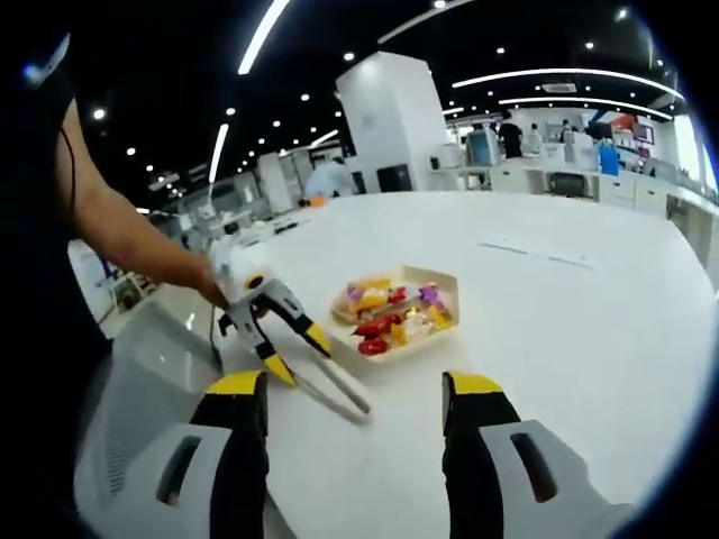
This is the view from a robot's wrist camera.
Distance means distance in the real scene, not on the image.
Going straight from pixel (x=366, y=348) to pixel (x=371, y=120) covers three hundred forty-two centimetres.
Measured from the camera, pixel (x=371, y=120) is two hundred eighty-seven centimetres away.
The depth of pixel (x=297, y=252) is eighty-three centimetres.
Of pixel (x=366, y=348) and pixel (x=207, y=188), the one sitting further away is pixel (x=207, y=188).
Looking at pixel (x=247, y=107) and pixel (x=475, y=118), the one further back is pixel (x=475, y=118).
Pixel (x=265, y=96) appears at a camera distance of two hundred ninety-seven centimetres.
